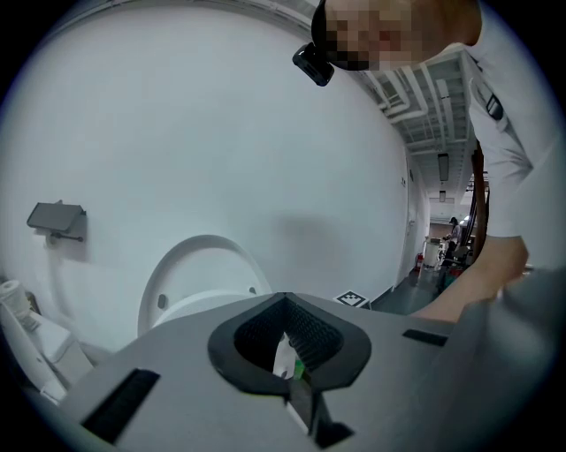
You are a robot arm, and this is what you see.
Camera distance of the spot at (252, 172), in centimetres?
44.2 cm
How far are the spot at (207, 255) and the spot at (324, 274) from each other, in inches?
21.7 in
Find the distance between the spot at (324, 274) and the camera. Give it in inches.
25.8 in
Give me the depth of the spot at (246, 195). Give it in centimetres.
43.8 cm
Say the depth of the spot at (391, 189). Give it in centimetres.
104.5 cm
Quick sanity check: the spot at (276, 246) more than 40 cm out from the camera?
yes
